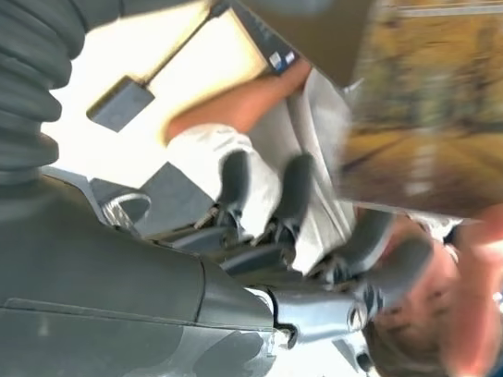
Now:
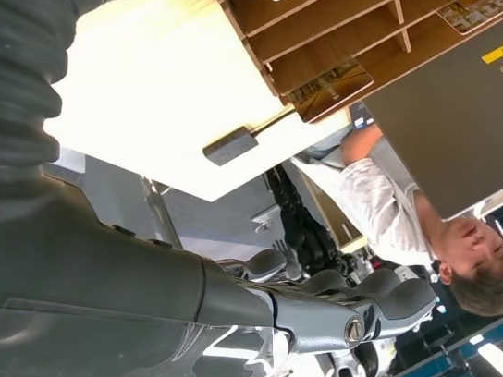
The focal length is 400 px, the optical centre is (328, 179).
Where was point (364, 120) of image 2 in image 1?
[282, 57]
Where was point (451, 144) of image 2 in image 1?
[340, 6]
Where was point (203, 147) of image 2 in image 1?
[86, 110]
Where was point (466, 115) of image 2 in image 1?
out of view
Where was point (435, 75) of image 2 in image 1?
out of view
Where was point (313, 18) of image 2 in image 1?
out of view
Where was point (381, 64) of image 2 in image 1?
out of view
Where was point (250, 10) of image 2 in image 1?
out of view
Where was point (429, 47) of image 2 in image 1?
out of view
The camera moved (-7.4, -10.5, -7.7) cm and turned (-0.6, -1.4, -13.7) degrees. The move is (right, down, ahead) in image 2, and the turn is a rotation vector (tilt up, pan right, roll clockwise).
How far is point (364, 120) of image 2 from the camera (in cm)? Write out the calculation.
Match in image 1: (282, 57)
Lens distortion: small
Corrected for the turn = (282, 57) rotated by (0.6, 1.4, 13.7) degrees = (322, 46)
Disparity in y = 46 - 120 = -74 px
Pixels from centre = 46 - 179 = -133 px
Depth = (focal length * move down - pixels from centre * move ahead) / disparity = (400 * (-10.5) - (-133) * (-7.7)) / (-74) = (-4200 - 1024.1) / (-74) = -5224.1 / (-74) = 70.6 cm
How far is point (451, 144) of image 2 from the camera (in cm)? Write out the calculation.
Match in image 1: (340, 6)
Lens distortion: small
Corrected for the turn = (340, 6) rotated by (0.6, 1.4, 13.7) degrees = (391, 10)
Disparity in y = 10 - 144 = -134 px
Pixels from centre = 10 - 179 = -169 px
Depth = (focal length * move down - pixels from centre * move ahead) / disparity = (400 * (-10.5) - (-169) * (-7.7)) / (-134) = (-4200 - 1301.3) / (-134) = -5501.3 / (-134) = 41.1 cm
